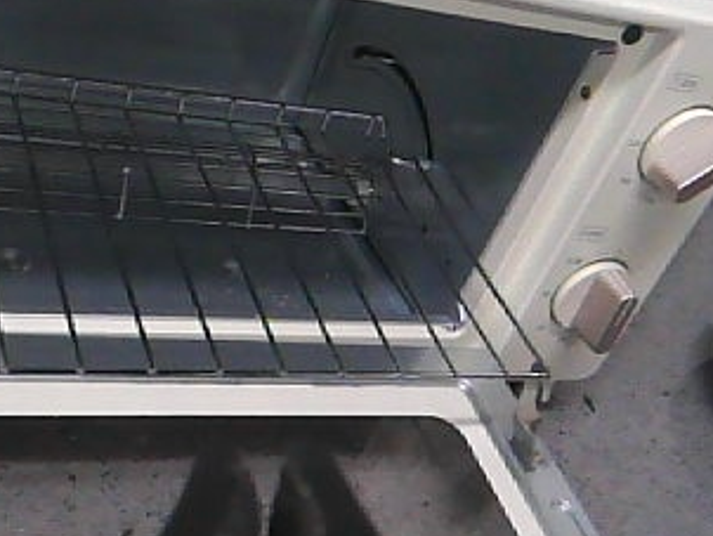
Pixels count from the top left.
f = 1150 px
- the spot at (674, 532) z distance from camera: 0.50 m
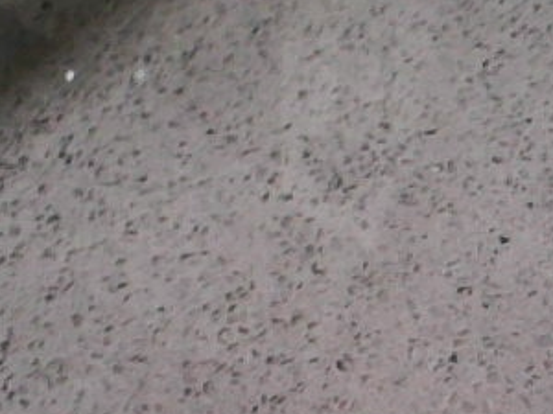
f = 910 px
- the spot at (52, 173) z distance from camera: 0.23 m
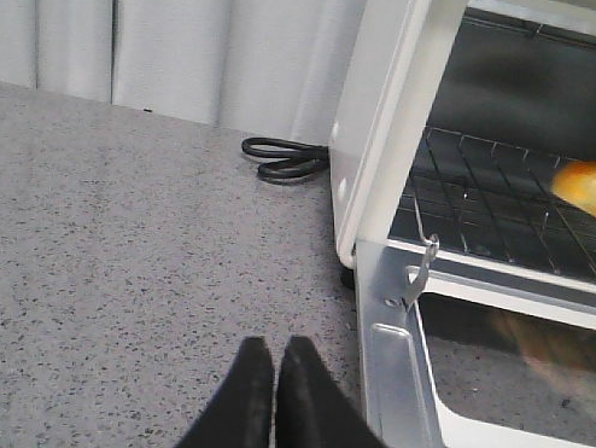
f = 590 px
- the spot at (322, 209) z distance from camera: 0.48 m
